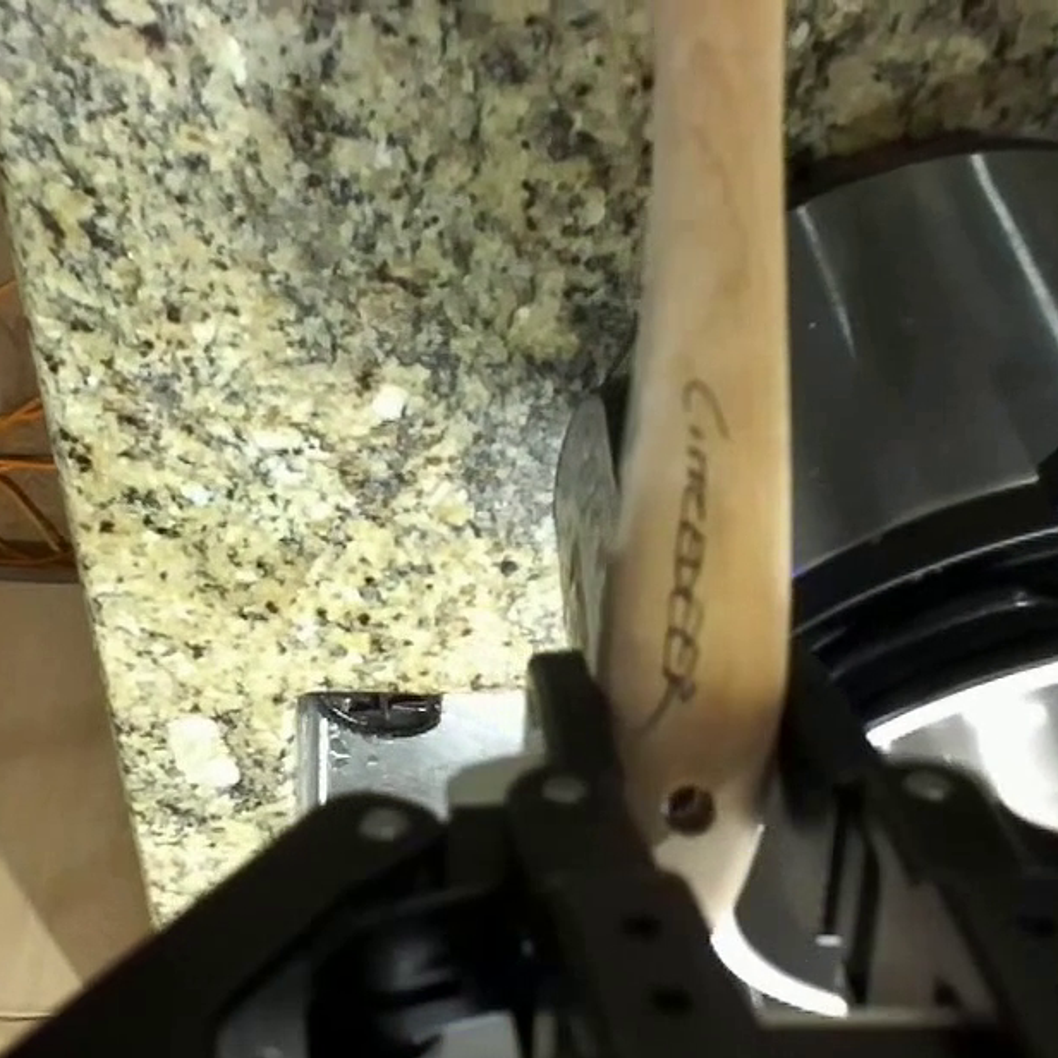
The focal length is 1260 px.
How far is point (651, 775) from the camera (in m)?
0.15
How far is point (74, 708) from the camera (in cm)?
155.6
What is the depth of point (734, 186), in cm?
16.4
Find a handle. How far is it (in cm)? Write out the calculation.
Position in the image: (713, 395)
Endpoints: (625, 458), (787, 463)
Size in pixels = sqrt((787 - 625)^2 + (463 - 458)^2) = 162 px
Real size: about 2.0 cm
Depth = focal length * real size / size in pixels = 1260 * 2.0 / 162 = 15.6 cm
